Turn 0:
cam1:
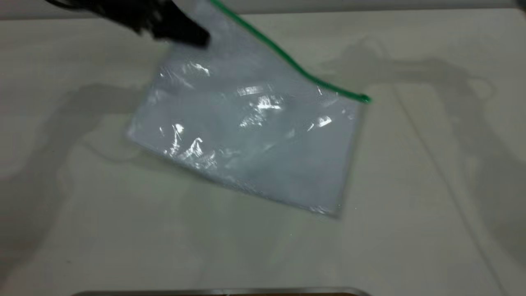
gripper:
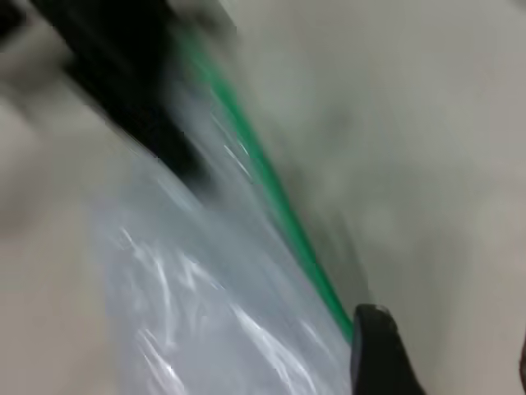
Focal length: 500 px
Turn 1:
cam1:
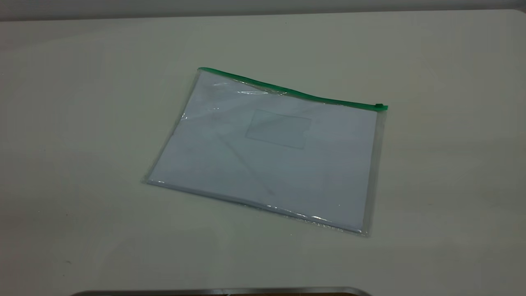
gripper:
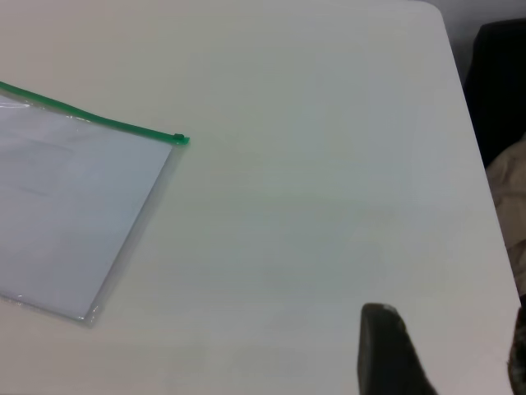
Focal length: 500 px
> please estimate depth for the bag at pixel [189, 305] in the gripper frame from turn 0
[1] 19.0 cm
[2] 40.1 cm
[2]
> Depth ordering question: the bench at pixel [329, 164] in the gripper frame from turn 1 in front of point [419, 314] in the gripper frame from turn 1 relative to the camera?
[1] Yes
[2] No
[2]
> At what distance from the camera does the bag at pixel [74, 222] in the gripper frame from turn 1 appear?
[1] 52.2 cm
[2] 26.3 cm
[1]
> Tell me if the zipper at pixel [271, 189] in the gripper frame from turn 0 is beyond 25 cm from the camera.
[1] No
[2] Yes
[2]
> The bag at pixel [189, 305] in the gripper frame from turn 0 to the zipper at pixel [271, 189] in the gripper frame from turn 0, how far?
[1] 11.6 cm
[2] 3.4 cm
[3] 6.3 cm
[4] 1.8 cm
[1]
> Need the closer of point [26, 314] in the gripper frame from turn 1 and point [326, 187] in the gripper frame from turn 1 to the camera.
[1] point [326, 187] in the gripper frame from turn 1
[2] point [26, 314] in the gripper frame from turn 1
[2]
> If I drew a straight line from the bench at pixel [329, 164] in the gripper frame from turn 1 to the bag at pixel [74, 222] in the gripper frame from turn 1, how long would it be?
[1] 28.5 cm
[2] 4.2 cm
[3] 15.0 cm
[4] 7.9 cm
[1]
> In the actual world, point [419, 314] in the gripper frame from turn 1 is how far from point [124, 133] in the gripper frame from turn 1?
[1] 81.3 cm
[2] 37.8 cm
[2]
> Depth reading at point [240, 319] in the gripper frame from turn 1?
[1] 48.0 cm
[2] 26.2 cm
[1]
